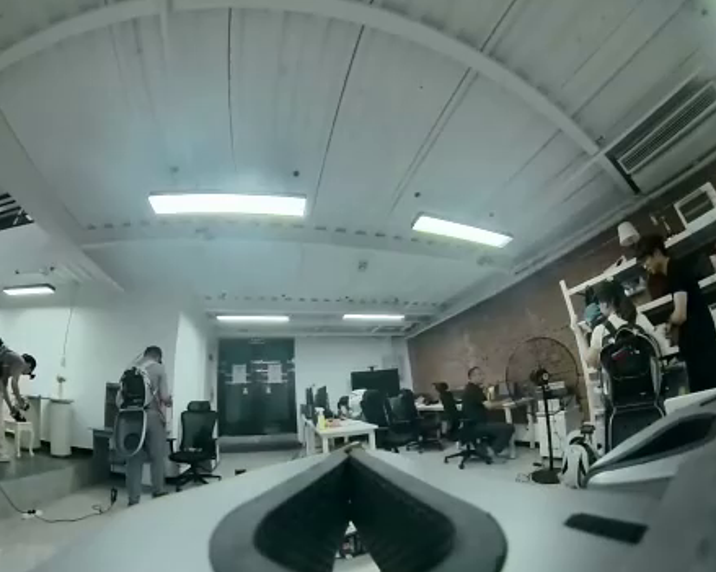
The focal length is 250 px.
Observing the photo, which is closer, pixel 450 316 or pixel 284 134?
pixel 284 134

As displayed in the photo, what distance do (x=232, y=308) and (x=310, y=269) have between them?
161.3 cm

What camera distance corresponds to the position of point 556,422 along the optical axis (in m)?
2.17

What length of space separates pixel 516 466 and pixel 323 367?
400.1 cm

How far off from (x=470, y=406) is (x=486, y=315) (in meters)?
1.69

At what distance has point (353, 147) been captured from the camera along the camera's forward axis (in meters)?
1.82

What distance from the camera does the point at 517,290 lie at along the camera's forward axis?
3.42 metres

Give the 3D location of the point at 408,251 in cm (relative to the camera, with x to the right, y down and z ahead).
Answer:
(59.5, -40.9, 291.3)

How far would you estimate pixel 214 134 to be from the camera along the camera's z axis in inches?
58.87

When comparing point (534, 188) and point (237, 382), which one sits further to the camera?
point (237, 382)

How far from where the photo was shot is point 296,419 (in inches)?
176.89

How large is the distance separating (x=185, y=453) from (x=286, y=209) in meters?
2.90

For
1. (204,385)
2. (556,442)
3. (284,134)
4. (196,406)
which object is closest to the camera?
(284,134)

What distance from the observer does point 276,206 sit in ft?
5.70

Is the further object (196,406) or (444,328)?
(444,328)

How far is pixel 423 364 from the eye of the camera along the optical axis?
5.16m

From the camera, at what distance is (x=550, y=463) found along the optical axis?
5.719 feet

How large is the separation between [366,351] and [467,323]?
237.8cm

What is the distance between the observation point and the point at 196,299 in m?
3.62

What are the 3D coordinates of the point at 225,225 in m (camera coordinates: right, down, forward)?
(-1.340, -0.654, 2.341)

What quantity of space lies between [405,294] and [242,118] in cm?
370.0

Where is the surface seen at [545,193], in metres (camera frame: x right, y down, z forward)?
(2.002, -1.053, 2.298)

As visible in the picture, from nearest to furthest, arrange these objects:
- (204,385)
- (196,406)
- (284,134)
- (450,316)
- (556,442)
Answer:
(284,134), (556,442), (196,406), (204,385), (450,316)
